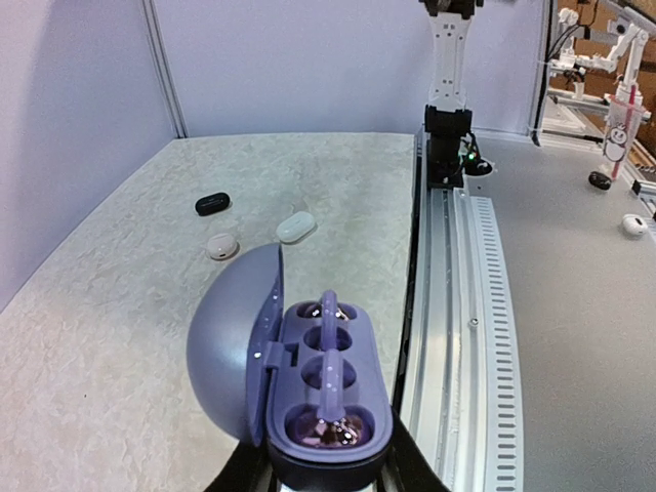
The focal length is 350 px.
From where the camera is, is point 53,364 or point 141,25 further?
point 141,25

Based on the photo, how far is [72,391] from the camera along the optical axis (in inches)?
13.61

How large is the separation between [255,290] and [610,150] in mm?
812

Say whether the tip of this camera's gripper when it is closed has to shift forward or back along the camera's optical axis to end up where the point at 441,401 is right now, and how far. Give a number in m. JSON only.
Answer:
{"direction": "forward", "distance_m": 0.224}

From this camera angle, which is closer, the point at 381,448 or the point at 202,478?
the point at 381,448

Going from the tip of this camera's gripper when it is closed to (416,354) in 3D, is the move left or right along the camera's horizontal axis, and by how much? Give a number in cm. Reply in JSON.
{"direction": "right", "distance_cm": 10.1}

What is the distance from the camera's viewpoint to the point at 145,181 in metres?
0.769

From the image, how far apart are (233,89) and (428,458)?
952 millimetres

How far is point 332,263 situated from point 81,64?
0.739m

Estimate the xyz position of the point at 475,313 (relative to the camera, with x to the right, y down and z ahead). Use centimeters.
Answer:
(18.3, 8.8, 39.4)

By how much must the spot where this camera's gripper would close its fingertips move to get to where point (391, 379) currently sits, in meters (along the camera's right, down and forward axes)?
(0.069, 0.093, 0.251)

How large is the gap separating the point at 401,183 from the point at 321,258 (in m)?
0.237

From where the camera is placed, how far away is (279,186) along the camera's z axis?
26.31 inches

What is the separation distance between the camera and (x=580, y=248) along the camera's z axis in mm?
451

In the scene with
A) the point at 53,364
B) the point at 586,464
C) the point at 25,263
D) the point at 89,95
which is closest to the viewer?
the point at 586,464

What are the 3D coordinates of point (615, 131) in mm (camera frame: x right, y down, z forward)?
(602, -227, 526)

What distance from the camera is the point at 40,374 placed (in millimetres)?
363

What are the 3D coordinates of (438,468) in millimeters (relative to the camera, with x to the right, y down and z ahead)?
(104, 210, 264)

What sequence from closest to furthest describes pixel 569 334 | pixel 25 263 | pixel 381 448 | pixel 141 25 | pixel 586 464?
1. pixel 381 448
2. pixel 586 464
3. pixel 569 334
4. pixel 25 263
5. pixel 141 25

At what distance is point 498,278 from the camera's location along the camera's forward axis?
43.1 cm

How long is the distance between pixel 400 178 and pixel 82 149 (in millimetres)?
716

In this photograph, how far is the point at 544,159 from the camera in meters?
0.670

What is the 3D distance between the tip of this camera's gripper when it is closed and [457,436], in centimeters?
26.7

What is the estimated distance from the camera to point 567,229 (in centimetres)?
48.9

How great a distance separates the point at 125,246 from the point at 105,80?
46.4cm

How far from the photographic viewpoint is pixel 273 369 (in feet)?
0.247
